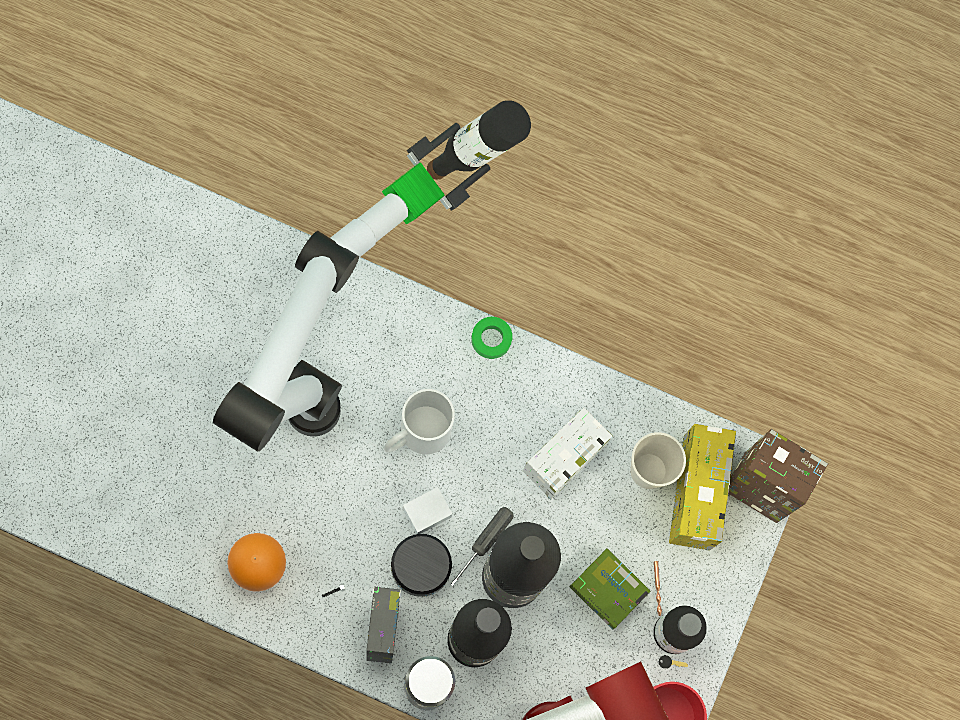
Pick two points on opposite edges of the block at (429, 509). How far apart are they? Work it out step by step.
Actual size: about 5.8 cm
Edges: (409, 520), (445, 501)
Apparent size = sqrt((445 - 409)^2 + (520 - 501)^2) = 41 px
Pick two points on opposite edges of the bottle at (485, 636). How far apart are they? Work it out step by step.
Actual size: about 7.2 cm
Edges: (455, 619), (503, 647)
Apparent size = sqrt((503 - 455)^2 + (647 - 619)^2) = 56 px
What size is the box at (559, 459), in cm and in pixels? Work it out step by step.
Actual size: about 12.4 cm
Edges: (536, 483), (598, 421)
Apparent size = sqrt((598 - 536)^2 + (483 - 421)^2) = 88 px
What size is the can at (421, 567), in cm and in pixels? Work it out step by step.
Actual size: about 8.6 cm
Edges: (421, 534), (421, 596)
Apparent size = 596 - 534 = 62 px
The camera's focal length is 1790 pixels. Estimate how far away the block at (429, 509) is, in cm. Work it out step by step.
Distance from the camera = focal length * actual size / apparent size = 1790 * 5.8 / 41 = 253.2 cm
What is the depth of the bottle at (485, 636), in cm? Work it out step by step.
Distance from the camera = focal length * actual size / apparent size = 1790 * 7.2 / 56 = 230.1 cm
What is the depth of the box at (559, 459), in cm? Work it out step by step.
Distance from the camera = focal length * actual size / apparent size = 1790 * 12.4 / 88 = 252.2 cm
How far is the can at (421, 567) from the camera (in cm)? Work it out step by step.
Distance from the camera = focal length * actual size / apparent size = 1790 * 8.6 / 62 = 248.3 cm
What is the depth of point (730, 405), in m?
3.34
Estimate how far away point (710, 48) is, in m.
3.51
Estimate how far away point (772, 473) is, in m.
2.41
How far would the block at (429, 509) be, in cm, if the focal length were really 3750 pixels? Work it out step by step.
Distance from the camera = focal length * actual size / apparent size = 3750 * 5.8 / 41 = 530.5 cm
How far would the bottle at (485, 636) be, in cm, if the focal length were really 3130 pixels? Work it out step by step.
Distance from the camera = focal length * actual size / apparent size = 3130 * 7.2 / 56 = 402.4 cm
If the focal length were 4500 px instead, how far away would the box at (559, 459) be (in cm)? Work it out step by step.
Distance from the camera = focal length * actual size / apparent size = 4500 * 12.4 / 88 = 634.1 cm
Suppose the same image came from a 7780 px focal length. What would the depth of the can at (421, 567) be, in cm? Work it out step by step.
Distance from the camera = focal length * actual size / apparent size = 7780 * 8.6 / 62 = 1079.2 cm
